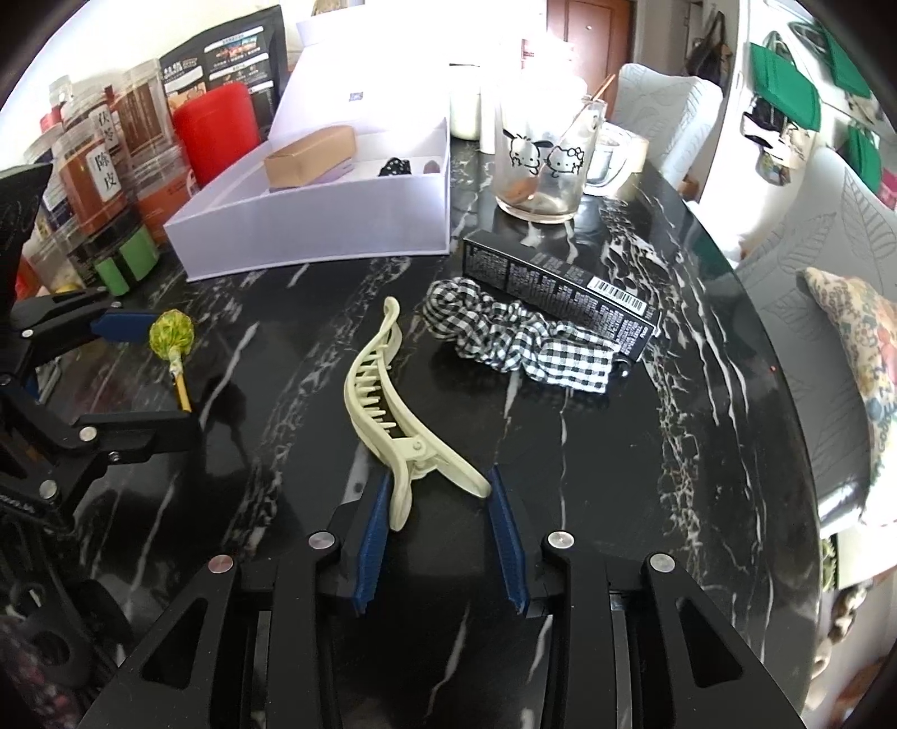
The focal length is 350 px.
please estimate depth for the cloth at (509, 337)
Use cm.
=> Somewhere near 14.7 cm.
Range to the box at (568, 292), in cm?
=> Around 16.5 cm.
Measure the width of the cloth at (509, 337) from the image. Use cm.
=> My estimate is 3.1 cm.
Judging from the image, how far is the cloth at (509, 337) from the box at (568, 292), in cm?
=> Best guess: 4.9 cm.
